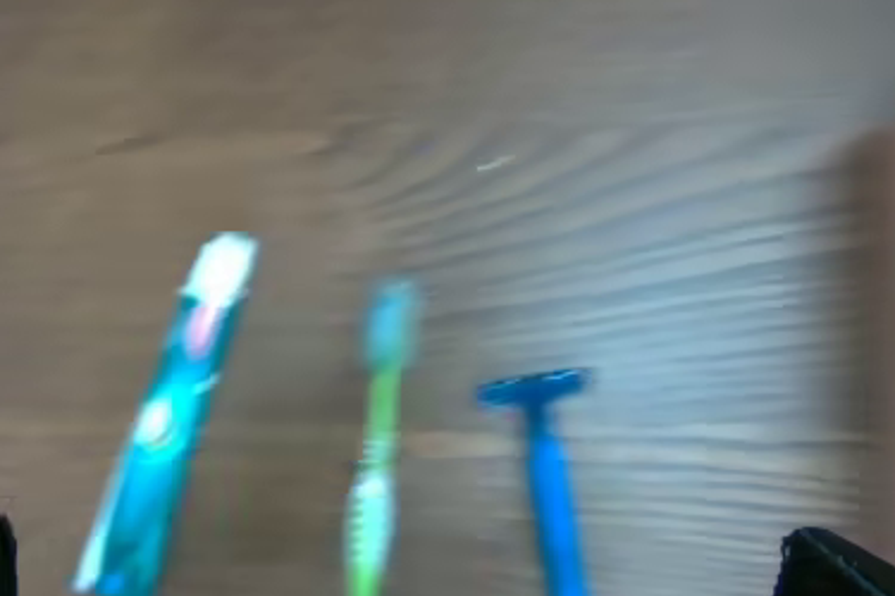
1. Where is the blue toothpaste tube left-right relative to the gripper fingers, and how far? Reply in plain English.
Something like 9.3 cm to the left.
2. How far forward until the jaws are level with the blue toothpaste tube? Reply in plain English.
Roughly 17.3 cm ahead of the tips.
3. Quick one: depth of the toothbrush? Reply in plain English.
Estimated at 30.4 cm.
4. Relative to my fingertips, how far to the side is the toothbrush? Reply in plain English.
Something like 1.0 cm to the left.
